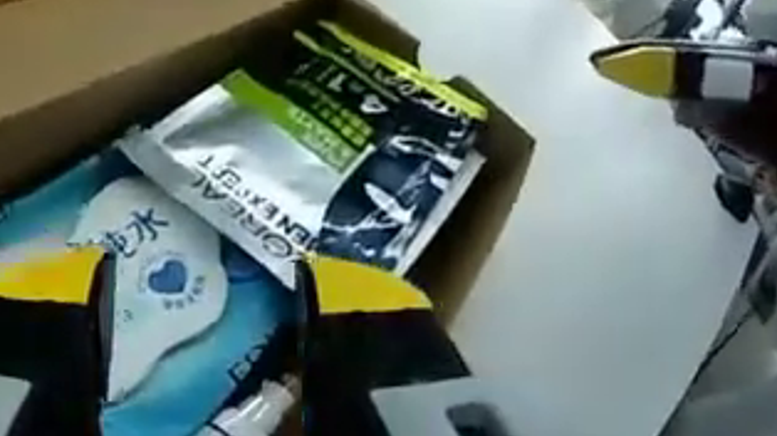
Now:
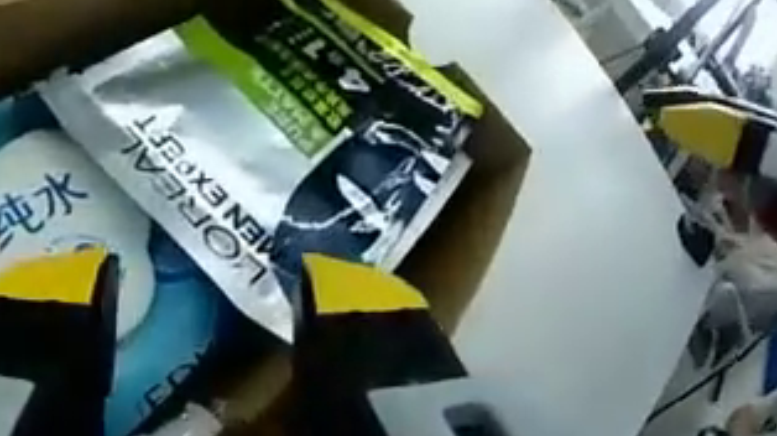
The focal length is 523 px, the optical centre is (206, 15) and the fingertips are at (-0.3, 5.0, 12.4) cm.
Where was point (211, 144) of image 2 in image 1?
[261, 172]
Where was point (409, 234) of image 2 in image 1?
[428, 226]
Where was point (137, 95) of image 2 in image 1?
[197, 140]
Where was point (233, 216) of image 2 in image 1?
[284, 225]
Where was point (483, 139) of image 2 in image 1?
[492, 138]
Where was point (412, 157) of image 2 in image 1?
[427, 161]
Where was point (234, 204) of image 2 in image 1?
[284, 215]
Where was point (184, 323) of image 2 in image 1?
[255, 313]
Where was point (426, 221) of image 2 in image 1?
[444, 214]
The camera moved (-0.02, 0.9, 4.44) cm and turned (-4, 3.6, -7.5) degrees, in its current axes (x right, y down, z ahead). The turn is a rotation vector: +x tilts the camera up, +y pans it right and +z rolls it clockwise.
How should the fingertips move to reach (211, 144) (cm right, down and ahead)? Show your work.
In image 1: (261, 172)
Lens distortion: small
Corrected for the turn = (261, 172) rotated by (4, -3.6, 7.5) degrees = (209, 136)
Parallax in y = 136 - 144 = -8 px, too small to triangulate
Depth ≈ 16.9 cm
Right of the camera = (x - centre x) × depth / focal length = (211 - 206) × 16.9 / 523 = 0.2 cm
Down from the camera = (y - centre y) × depth / focal length = (144 - 15) × 16.9 / 523 = 4.2 cm
From the fingertips = (right, down, depth) - fingertips = (0.2, 4.2, 16.9) - (-0.3, 5.0, 12.4) = (0.5, -0.8, 4.5) cm
Between the fingers? no
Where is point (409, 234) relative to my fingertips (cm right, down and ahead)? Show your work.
In image 1: (428, 226)
Lens distortion: too large to triangulate
Depth ≈ 17.1 cm
Right of the camera ≈ 7.5 cm
Down from the camera ≈ 8.1 cm
From the fingertips = (right, down, depth) - fingertips = (7.5, 8.1, 17.1) - (-0.3, 5.0, 12.4) = (7.8, 3.1, 4.7) cm
Between the fingers? no
